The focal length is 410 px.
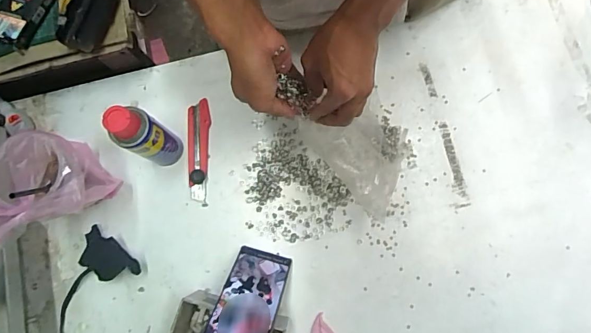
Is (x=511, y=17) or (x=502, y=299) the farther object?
(x=511, y=17)

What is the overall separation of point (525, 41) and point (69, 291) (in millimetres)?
804

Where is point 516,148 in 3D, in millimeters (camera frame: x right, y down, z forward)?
(339, -28, 619)

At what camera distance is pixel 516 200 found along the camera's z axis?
608 millimetres

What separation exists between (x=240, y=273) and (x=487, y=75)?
1.593 feet

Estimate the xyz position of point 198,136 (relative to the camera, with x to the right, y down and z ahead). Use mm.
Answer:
(-150, -47, 625)

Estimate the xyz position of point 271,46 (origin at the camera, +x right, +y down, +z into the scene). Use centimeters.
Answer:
(-2.6, -12.6, 41.8)

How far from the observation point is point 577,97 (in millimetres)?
628

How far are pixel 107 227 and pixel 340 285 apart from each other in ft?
1.164

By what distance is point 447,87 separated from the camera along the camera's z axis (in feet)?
2.080

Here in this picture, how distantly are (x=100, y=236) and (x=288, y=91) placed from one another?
360 millimetres

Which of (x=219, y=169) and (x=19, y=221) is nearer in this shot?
(x=19, y=221)

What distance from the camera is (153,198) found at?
2.030 ft

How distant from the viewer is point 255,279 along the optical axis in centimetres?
55.2

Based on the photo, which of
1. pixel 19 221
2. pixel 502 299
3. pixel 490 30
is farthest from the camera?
pixel 490 30

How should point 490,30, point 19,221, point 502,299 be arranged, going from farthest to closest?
point 490,30 > point 502,299 > point 19,221

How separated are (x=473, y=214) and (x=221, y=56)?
18.17 inches

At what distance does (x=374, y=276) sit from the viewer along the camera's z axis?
594 mm

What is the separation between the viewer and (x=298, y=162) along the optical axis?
619 mm

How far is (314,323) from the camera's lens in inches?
22.98

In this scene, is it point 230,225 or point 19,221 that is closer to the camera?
point 19,221

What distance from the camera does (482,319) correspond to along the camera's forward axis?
0.587 meters

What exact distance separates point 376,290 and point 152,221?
0.345 metres
